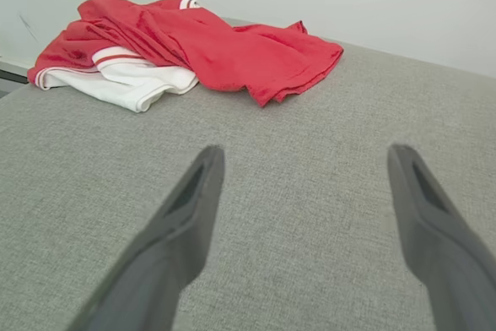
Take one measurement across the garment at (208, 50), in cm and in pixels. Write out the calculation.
Real size: about 27.8 cm
Edges: (58, 35), (336, 63)
Apparent size = sqrt((336 - 58)^2 + (63 - 35)^2) = 279 px
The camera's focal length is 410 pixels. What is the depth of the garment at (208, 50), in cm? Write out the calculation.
Distance from the camera = focal length * real size / apparent size = 410 * 27.8 / 279 = 40.9 cm
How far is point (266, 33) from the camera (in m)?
0.44
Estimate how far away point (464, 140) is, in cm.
35.1
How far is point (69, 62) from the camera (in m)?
0.40
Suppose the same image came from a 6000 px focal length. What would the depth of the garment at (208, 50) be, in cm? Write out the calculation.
Distance from the camera = focal length * real size / apparent size = 6000 * 27.8 / 279 = 597.8 cm
